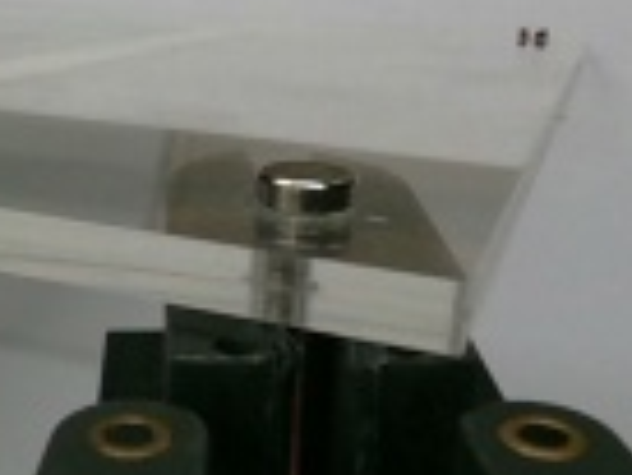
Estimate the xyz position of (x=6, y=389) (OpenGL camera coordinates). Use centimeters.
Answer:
(-6.6, -3.3, -21.0)

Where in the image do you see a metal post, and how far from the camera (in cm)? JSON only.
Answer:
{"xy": [283, 265], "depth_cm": 7.8}

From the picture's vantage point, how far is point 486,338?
0.705ft

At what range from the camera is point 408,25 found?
31.2 cm

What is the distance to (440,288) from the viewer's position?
0.077 meters

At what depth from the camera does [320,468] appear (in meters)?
0.085

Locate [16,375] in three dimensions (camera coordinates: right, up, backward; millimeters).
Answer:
(-65, -30, -213)

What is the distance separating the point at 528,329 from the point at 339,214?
138 mm

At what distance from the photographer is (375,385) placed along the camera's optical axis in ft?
0.254

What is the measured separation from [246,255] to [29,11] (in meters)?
0.281

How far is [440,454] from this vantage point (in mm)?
78

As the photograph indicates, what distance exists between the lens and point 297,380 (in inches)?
3.36

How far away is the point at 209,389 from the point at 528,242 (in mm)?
168

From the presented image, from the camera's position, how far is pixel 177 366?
0.257 feet
